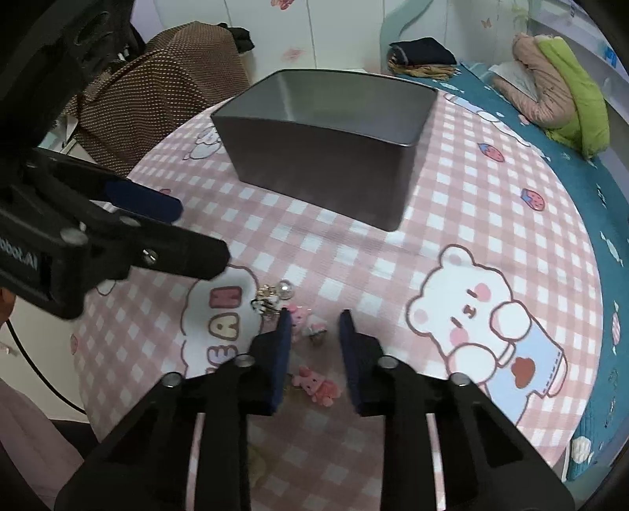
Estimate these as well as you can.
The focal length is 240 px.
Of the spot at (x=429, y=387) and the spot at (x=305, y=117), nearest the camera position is the spot at (x=429, y=387).
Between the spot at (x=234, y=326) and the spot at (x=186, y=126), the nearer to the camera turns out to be the spot at (x=234, y=326).
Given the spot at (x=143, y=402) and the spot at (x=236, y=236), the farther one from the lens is the spot at (x=236, y=236).
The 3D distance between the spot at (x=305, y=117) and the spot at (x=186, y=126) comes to 0.21 metres.
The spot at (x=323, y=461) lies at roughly 0.09 metres from the camera.
